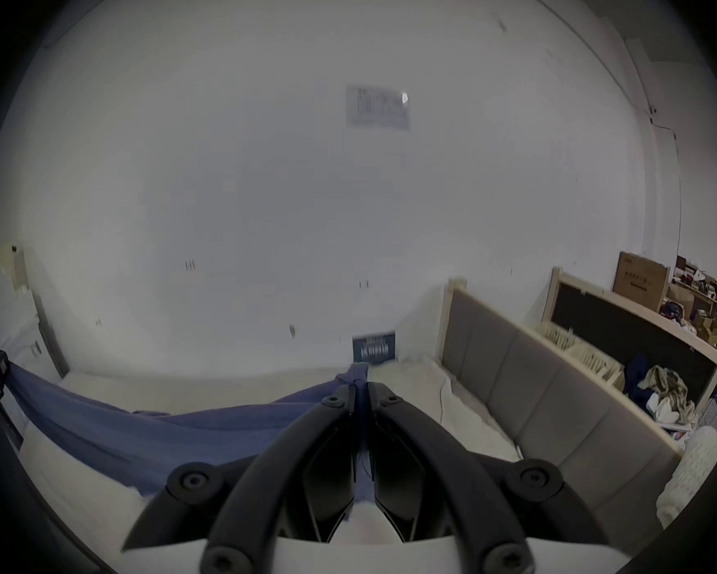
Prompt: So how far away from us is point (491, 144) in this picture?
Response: 74.1 centimeters.

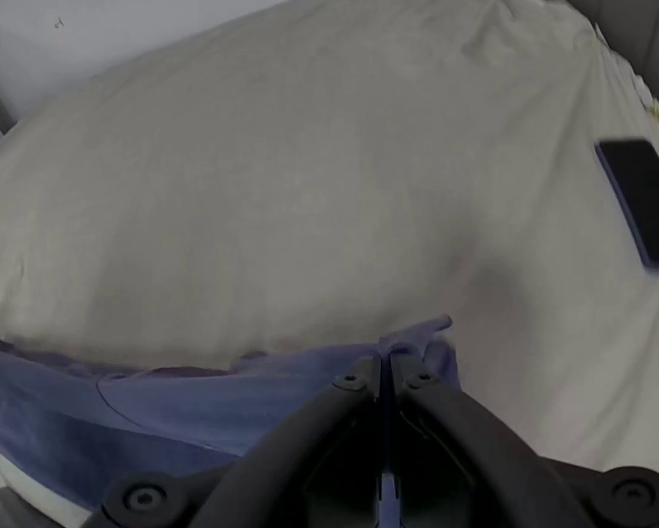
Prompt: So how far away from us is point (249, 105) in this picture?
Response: 48.3 centimeters.

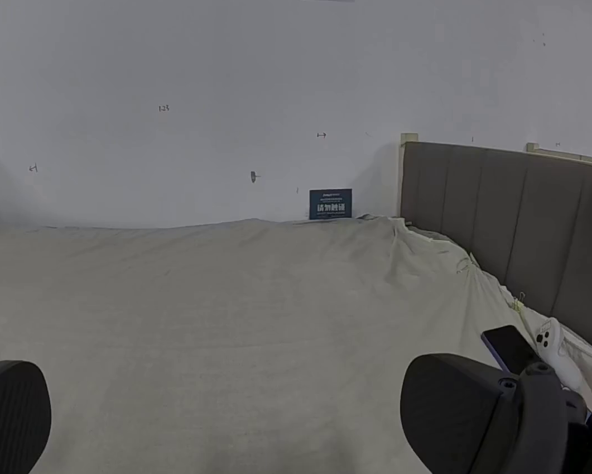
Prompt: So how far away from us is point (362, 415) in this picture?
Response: 37.5 centimeters.

